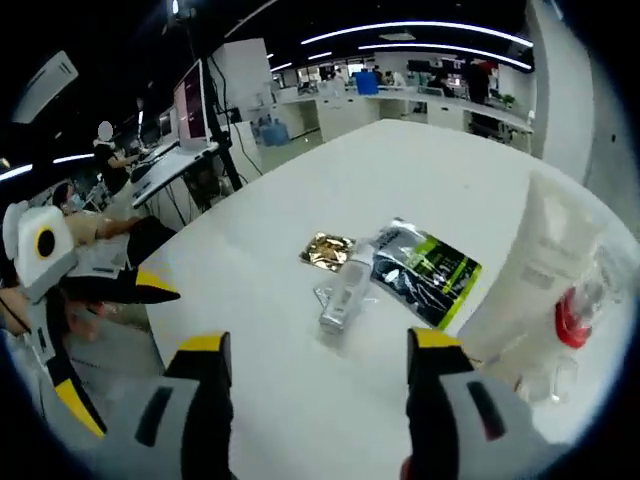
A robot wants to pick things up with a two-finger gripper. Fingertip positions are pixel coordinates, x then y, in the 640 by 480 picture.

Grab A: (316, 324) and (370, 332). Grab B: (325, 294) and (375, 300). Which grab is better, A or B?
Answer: B

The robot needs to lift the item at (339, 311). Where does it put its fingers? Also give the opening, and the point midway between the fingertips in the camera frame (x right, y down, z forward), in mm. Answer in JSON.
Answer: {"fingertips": [[332, 281], [377, 288]], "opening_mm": 55, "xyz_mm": [43, 53, 238]}

